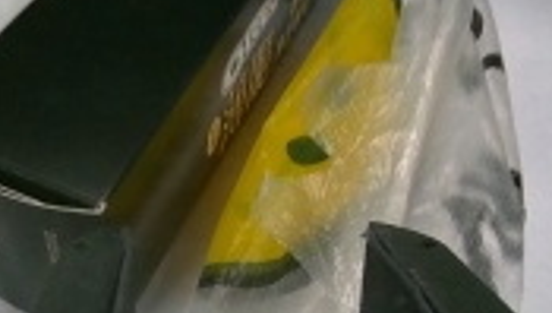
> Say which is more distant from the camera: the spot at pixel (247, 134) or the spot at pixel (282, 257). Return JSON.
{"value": "spot at pixel (247, 134)"}
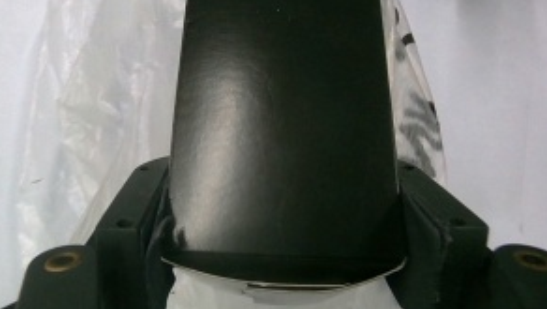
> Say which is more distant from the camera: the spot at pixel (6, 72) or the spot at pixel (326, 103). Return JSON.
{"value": "spot at pixel (6, 72)"}
